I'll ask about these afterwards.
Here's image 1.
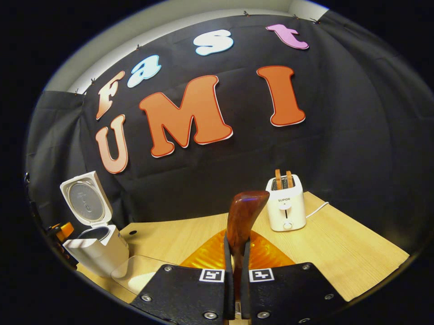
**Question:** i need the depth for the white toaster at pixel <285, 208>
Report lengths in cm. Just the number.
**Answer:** 36.3

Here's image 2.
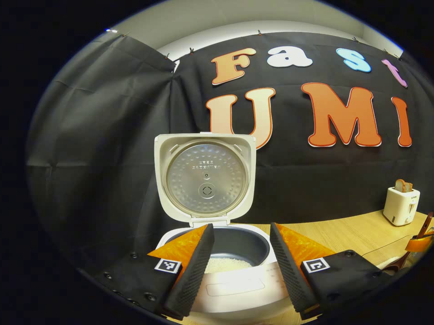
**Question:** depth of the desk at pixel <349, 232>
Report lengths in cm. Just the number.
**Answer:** 28.4

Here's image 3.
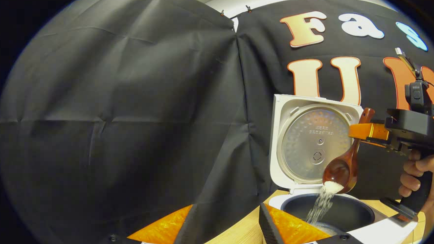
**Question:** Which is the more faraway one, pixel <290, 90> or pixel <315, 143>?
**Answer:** pixel <290, 90>

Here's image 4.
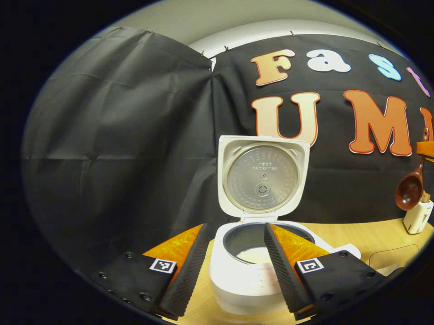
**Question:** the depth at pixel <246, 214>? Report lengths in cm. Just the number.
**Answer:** 35.5

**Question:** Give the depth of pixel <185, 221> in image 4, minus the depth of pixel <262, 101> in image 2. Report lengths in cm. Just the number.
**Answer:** 11.2

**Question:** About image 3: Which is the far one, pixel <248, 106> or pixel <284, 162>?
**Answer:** pixel <248, 106>

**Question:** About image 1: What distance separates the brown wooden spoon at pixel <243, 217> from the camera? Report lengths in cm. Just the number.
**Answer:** 9.4

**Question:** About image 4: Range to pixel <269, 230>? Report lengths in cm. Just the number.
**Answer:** 12.5

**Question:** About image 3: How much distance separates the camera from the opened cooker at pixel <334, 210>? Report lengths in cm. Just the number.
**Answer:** 21.8

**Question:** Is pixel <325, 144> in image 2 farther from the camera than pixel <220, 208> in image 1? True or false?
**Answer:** False.

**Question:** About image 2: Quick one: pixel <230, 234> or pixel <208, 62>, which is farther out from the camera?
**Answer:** pixel <208, 62>

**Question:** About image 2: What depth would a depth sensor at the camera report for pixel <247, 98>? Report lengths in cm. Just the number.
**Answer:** 58.0

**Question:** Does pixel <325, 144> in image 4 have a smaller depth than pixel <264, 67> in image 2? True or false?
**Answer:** True.

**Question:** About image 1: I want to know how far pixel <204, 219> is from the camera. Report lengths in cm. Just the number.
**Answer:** 65.4

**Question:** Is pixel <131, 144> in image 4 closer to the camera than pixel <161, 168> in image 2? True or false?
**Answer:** False.

